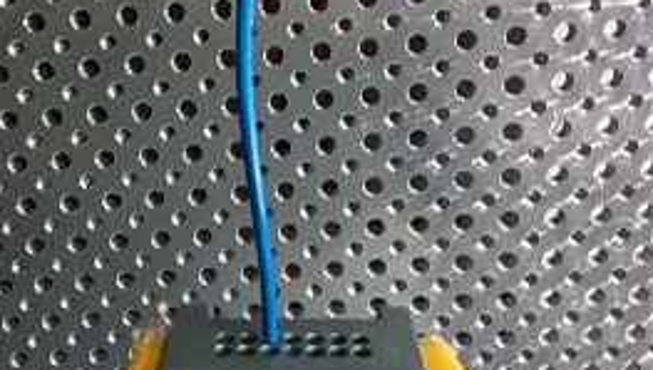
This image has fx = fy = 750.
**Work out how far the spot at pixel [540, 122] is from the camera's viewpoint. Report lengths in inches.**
13.1 in

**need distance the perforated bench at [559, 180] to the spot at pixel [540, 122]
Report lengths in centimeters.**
2.8 cm

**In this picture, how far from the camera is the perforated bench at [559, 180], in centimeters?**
34.0 cm

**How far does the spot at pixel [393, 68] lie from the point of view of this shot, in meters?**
0.328 m

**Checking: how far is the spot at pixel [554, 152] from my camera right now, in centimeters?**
33.5 cm

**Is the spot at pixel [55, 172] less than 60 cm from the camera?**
yes

